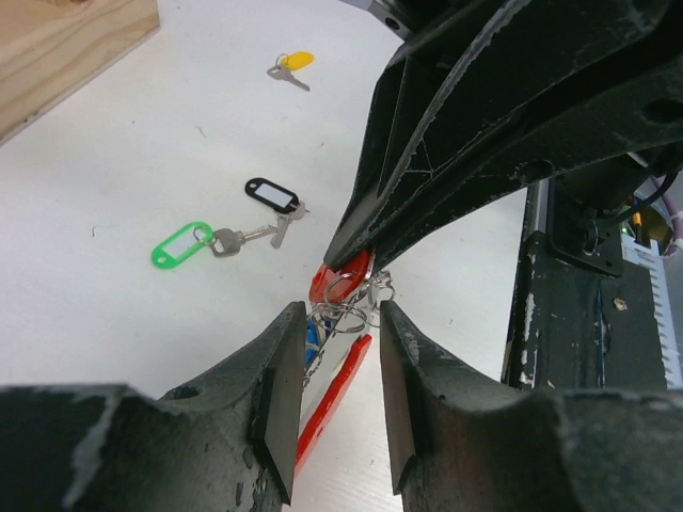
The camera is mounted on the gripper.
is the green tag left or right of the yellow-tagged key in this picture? left
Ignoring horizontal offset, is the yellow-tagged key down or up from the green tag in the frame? up
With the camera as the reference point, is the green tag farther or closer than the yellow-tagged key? closer
